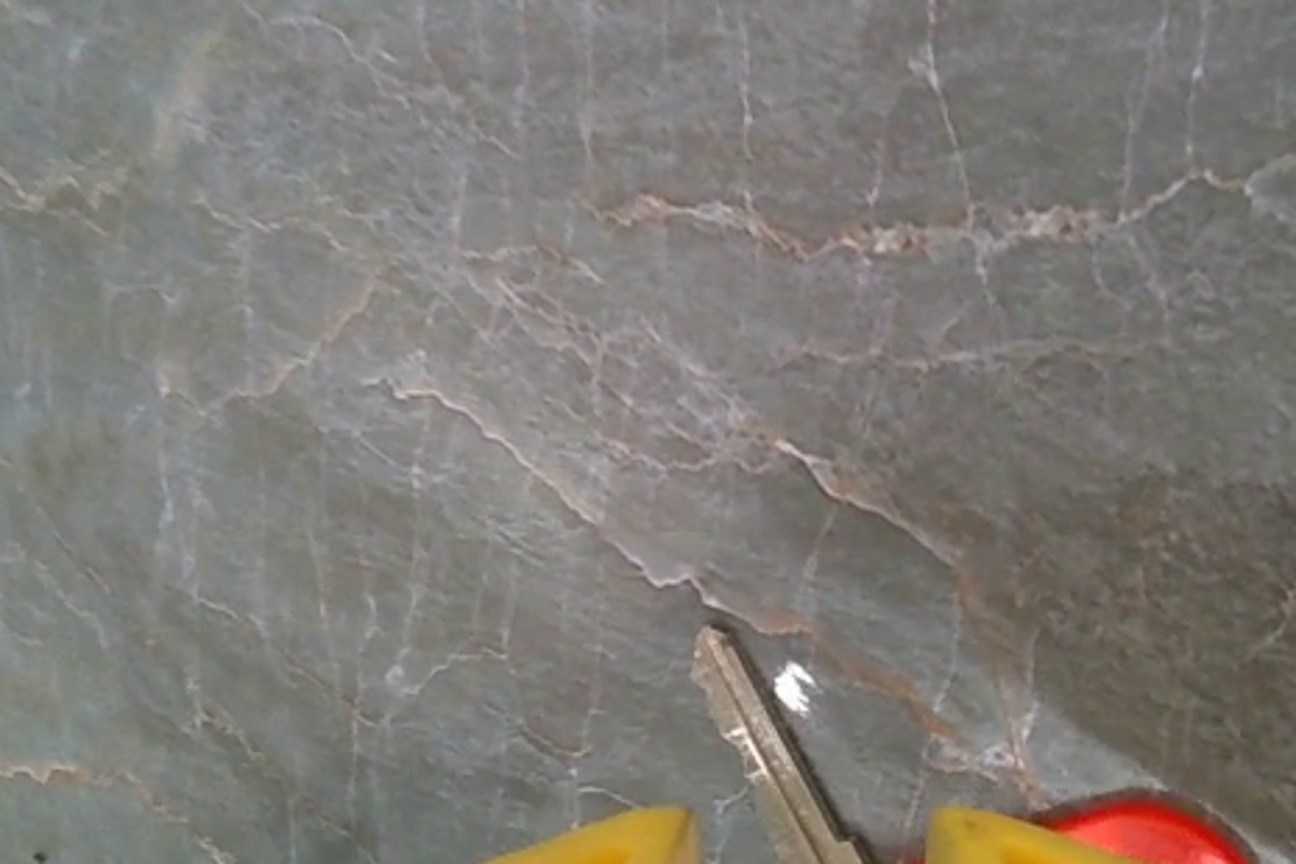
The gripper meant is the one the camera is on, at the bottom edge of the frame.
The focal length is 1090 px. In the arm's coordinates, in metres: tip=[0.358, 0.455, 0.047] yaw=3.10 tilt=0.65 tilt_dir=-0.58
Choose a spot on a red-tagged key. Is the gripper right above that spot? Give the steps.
Red-tagged key: pixel (759, 748)
Spot straight below the gripper: (945, 753)
Error right in the picture ~ -0.023 m
Error up in the picture ~ -0.005 m
Picture right, in the arm's axes = (cos(yaw), sin(yaw)) = (cos(3.10), sin(3.10)) = (-0.999, 0.042)
Picture up, in the arm's axes = (-sin(yaw), cos(yaw)) = (-0.042, -0.999)
Move = error right * picture right + error up * picture up = -0.023 * (-0.999, 0.042) + (-0.005) * (-0.042, -0.999) = (0.023, 0.004) m
New position = tip + move = (0.358, 0.455) + (0.023, 0.004) = (0.381, 0.459) m
Distance to move = sqrt(0.023**2 + 0.004**2) = 0.023 m
Lined up (within 0.02 m)? 0.023 >= 0.02, so no
